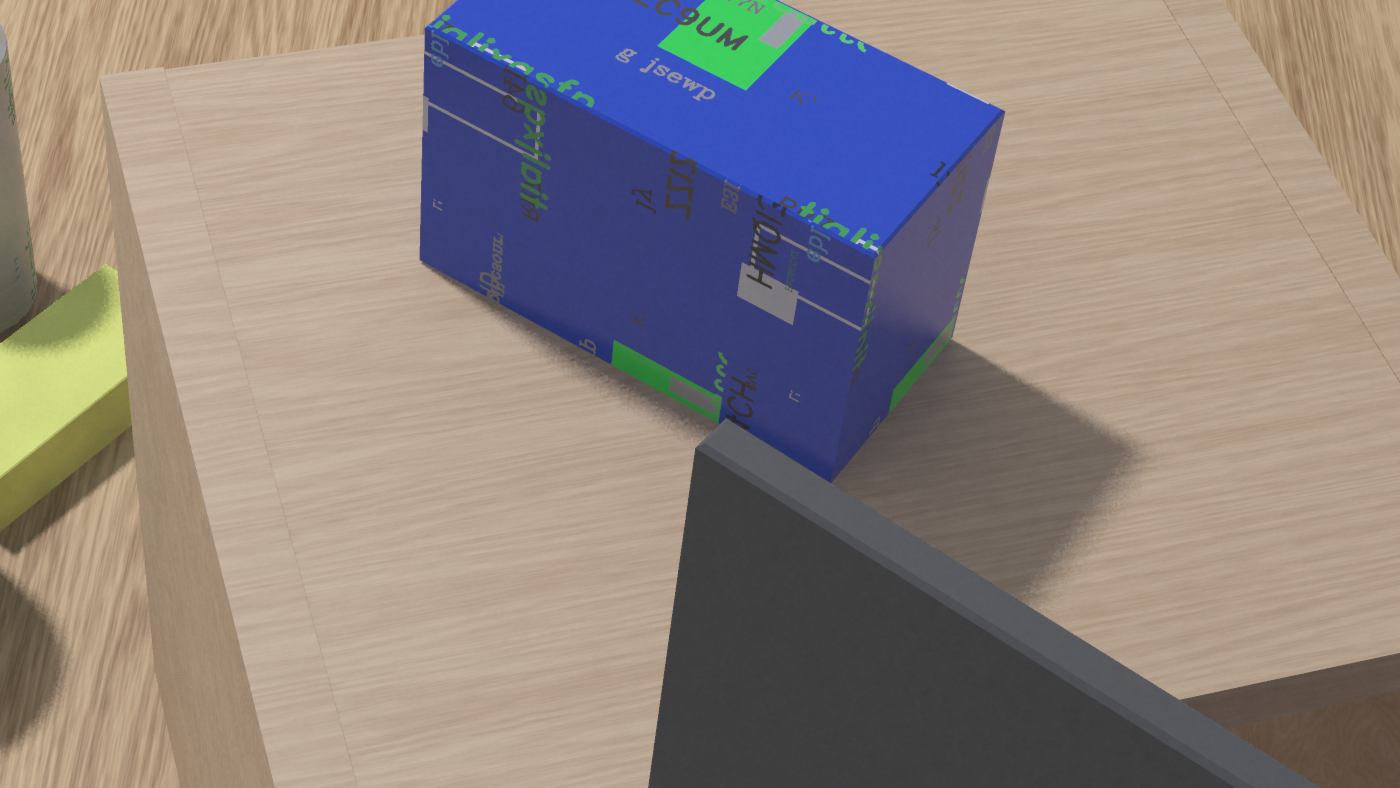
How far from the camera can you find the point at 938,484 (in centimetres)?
69.6

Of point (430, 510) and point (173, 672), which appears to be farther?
point (173, 672)

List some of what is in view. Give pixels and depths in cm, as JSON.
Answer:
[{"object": "box", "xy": [708, 201], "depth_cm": 65.2}]

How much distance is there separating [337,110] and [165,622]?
200 mm

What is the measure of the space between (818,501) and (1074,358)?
1.059ft

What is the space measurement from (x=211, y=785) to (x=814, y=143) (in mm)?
283

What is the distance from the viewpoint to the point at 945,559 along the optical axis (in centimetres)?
41.3

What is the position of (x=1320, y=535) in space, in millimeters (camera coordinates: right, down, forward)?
(156, 36, 697)

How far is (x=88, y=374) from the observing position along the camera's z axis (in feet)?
3.36

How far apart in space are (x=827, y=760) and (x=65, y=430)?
0.61 m

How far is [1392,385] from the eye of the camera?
2.407 feet

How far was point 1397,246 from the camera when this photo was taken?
1.18 metres

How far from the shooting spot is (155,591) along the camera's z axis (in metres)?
0.90

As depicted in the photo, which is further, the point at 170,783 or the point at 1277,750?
the point at 170,783

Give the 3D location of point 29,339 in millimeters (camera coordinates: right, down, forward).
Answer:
(-250, -20, 1033)

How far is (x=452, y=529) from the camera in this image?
2.207ft

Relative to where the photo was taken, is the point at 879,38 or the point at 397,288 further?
the point at 879,38

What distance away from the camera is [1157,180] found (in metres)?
0.78
